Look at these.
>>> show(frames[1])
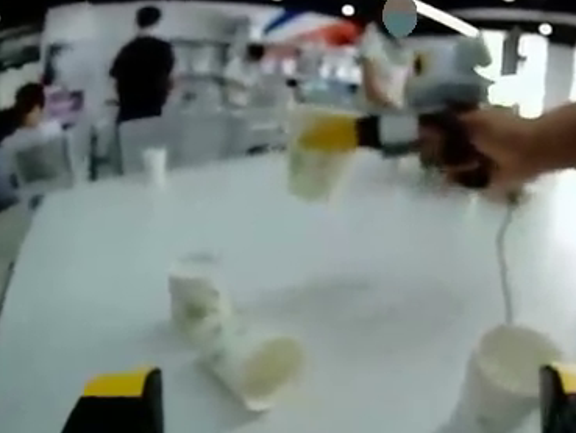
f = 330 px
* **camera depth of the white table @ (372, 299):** 40 cm
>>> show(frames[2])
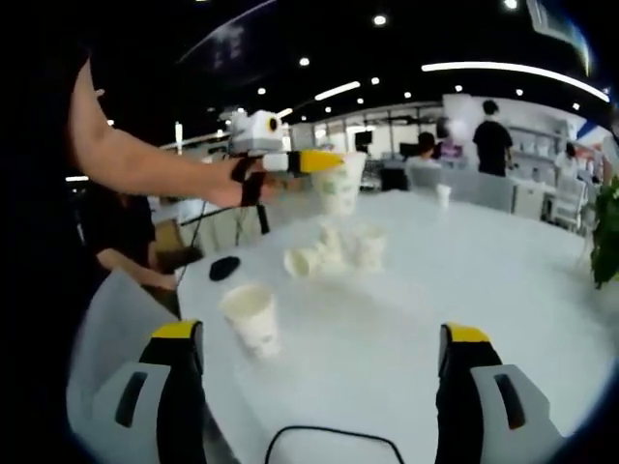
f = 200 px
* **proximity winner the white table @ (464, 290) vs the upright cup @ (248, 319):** the upright cup
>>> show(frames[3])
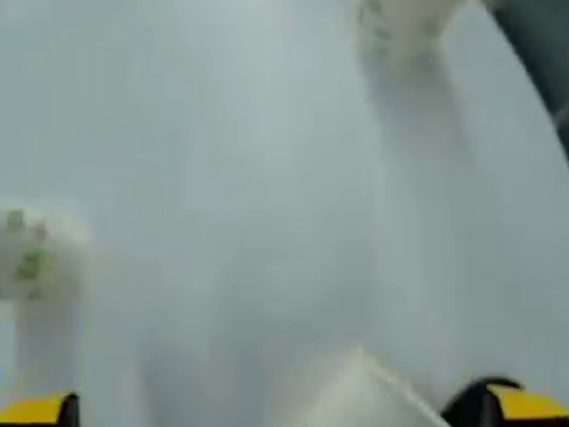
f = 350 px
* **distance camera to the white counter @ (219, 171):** 22 cm
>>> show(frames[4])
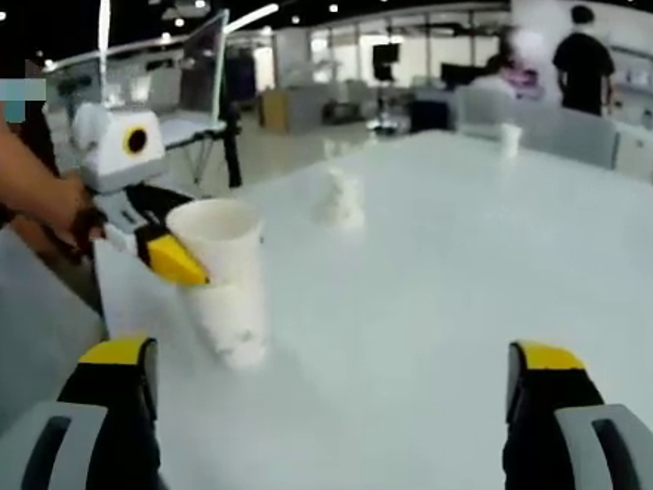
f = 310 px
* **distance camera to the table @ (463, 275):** 36 cm
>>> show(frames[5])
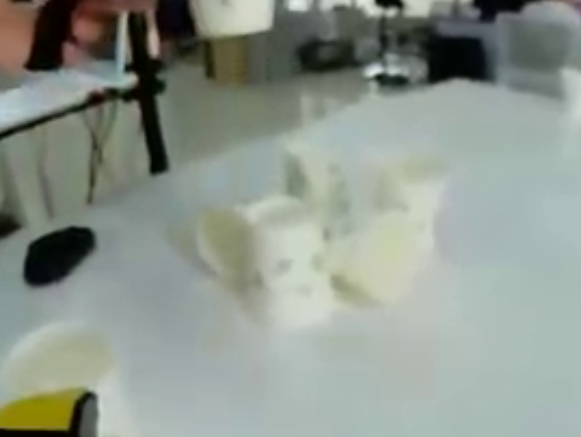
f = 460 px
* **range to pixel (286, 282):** 33 cm
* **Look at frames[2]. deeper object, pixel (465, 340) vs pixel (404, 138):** pixel (404, 138)
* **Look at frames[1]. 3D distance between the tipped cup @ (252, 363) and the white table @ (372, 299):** 21 cm
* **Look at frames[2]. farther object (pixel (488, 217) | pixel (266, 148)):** pixel (488, 217)
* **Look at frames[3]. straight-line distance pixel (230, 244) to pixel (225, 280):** 2 cm
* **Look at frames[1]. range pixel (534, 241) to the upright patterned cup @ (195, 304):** 65 cm
